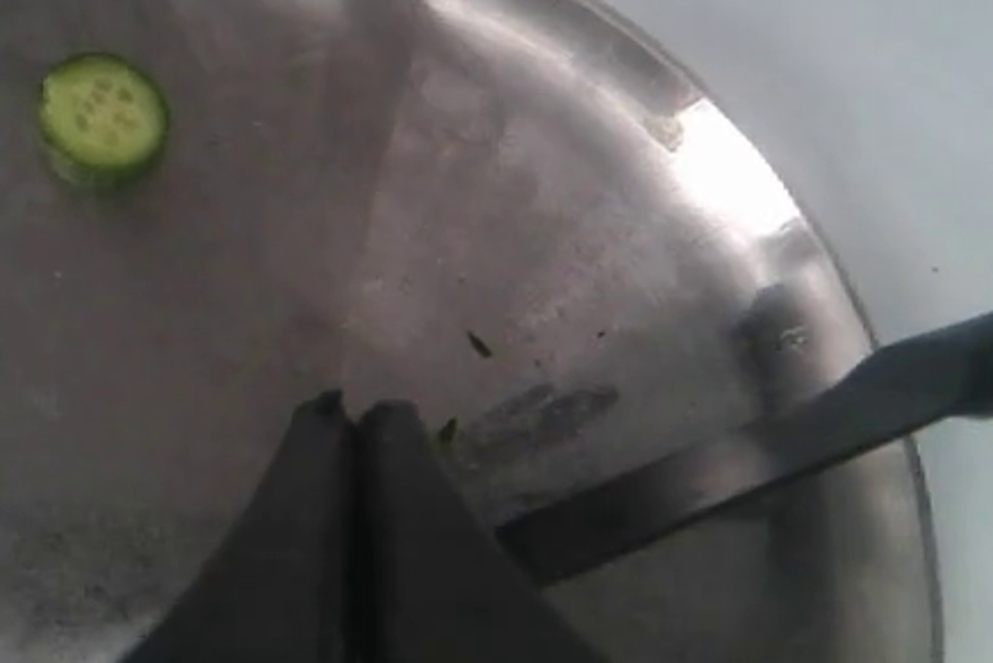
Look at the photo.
### Edge to edge, how wide is the round light-green slice?
[A] 8.7 centimetres [B] 2.5 centimetres [C] 16.2 centimetres [D] 4.6 centimetres
B

### distance from camera to the plate?
[A] 12.0 centimetres [B] 26.3 centimetres
B

### What is the true 3D distance from the round light-green slice at column 101, row 121 to the plate at column 575, row 146?
[A] 16.8 centimetres [B] 11.0 centimetres
B

